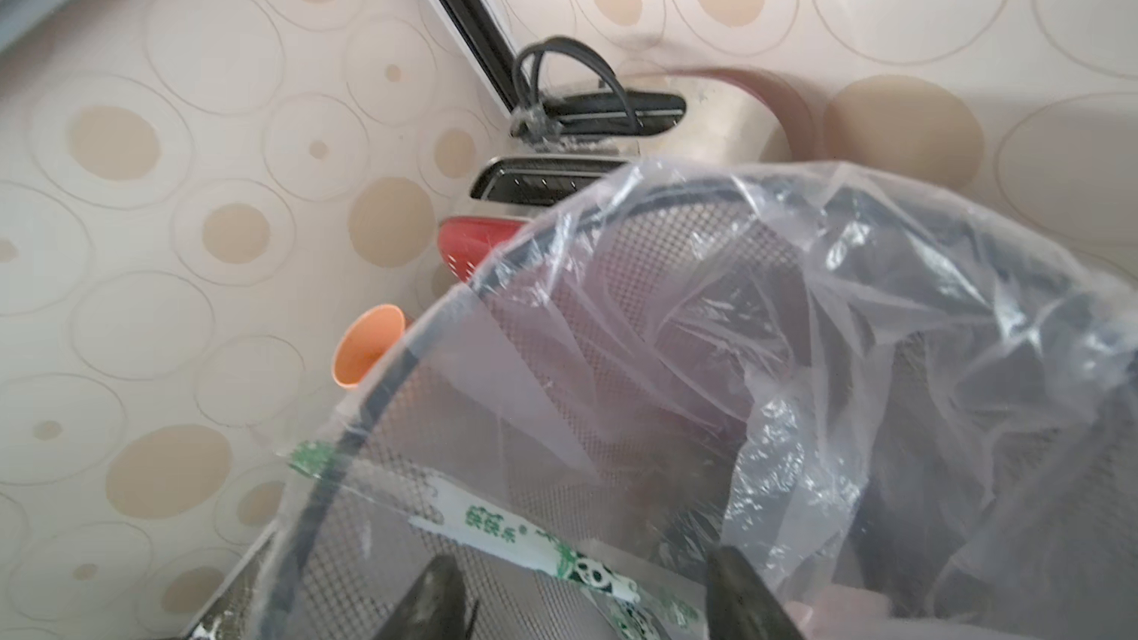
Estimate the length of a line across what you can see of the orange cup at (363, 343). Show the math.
Real size ≈ 9.0 cm
Edge pixels: (333, 377), (397, 308)
Size in the image = √((397 - 333)² + (377 - 308)²) = 94 px
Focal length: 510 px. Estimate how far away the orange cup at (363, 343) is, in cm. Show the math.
Depth = focal length · real size / size in the image = 510 · 9.0 / 94 = 48.8 cm
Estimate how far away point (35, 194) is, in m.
0.402
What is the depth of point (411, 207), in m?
0.618
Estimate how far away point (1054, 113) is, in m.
0.279
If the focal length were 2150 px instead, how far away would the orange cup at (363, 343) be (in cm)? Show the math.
Depth = focal length · real size / size in the image = 2150 · 9.0 / 94 = 205.9 cm
